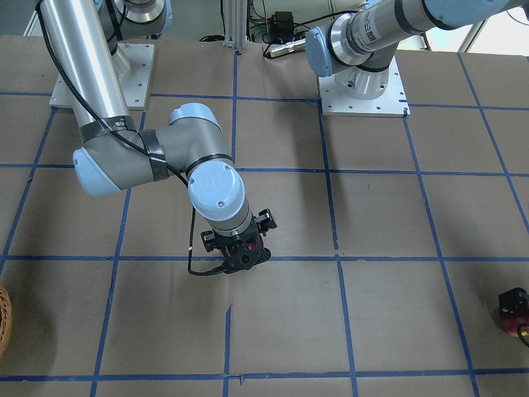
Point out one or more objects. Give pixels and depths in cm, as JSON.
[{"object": "aluminium frame post", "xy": [235, 10], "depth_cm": 108.7}]
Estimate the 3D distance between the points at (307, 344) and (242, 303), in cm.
15.5
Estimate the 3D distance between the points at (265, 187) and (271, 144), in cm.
13.4
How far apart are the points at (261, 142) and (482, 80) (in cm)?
72.4
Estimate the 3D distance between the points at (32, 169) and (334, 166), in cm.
75.3
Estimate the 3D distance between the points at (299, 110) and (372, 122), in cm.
20.8
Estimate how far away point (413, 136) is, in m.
1.05
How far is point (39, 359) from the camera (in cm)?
73.4
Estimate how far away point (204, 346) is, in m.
0.76
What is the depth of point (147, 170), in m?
0.57
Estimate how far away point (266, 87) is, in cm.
111.8
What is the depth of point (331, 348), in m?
0.77
